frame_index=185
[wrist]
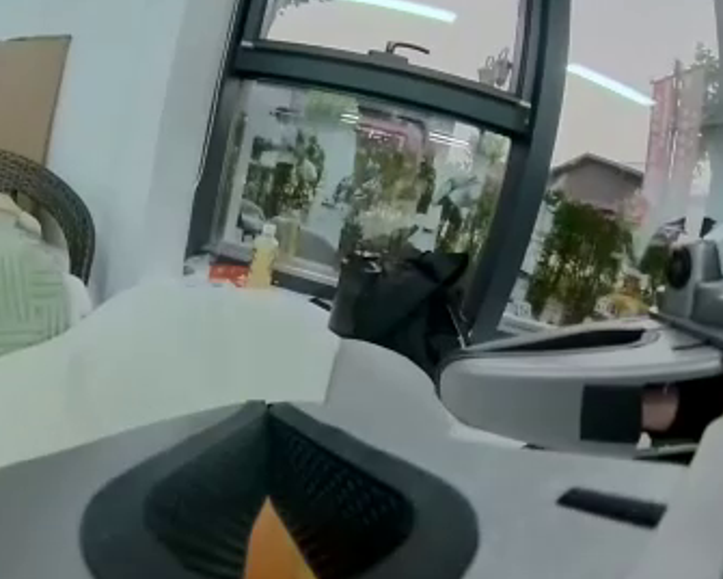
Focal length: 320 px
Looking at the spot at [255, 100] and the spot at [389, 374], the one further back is the spot at [255, 100].
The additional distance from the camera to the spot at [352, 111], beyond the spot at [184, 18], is 0.436 m.
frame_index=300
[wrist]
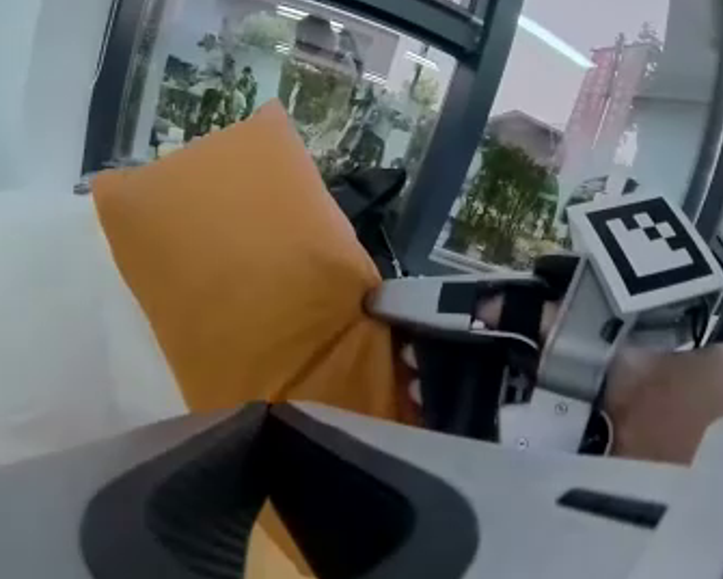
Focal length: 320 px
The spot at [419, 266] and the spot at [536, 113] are 0.630 m apart.
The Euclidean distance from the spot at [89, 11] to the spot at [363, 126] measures 0.747 m.
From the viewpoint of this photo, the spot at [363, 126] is 0.865 m away.
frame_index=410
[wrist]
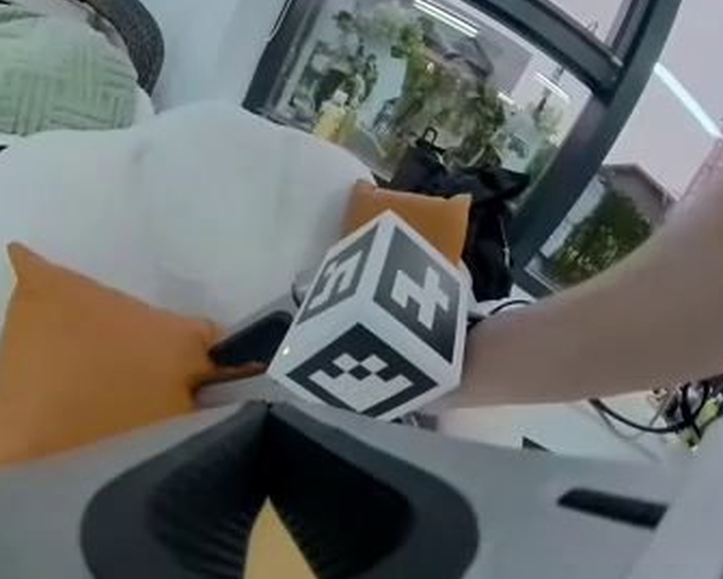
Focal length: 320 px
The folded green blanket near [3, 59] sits 0.165 m from the camera.
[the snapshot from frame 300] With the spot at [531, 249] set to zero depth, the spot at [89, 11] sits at -0.864 m.
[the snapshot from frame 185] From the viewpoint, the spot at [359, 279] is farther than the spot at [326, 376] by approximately 0.146 m.
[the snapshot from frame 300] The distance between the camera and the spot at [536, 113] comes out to 0.952 m.
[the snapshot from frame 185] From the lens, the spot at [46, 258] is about 0.352 m away.
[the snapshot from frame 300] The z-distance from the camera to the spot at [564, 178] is 1.103 m.
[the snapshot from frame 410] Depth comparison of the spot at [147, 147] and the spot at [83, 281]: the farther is the spot at [147, 147].
